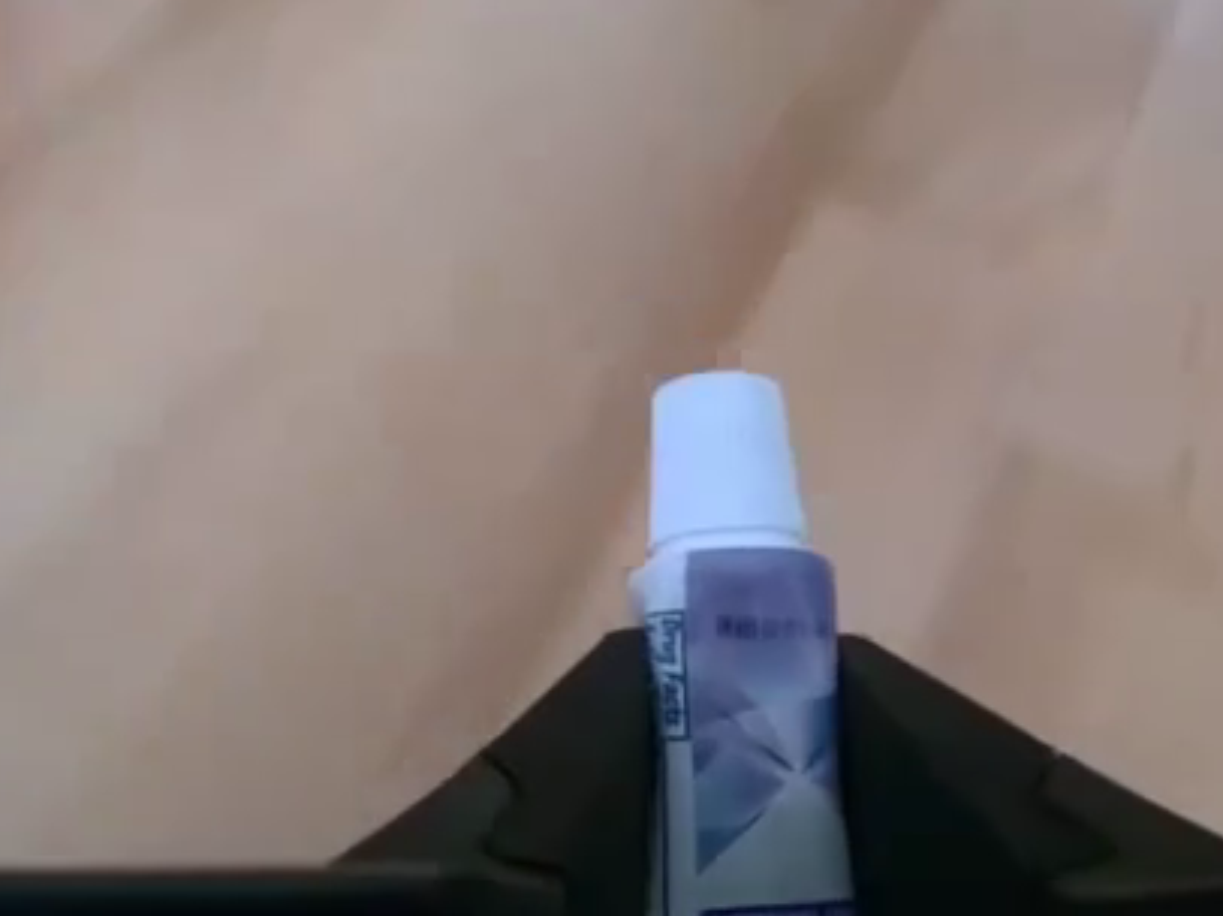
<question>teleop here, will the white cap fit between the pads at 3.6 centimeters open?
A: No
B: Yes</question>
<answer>B</answer>
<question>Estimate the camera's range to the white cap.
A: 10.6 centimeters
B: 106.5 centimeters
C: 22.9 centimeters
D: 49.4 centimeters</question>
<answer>A</answer>
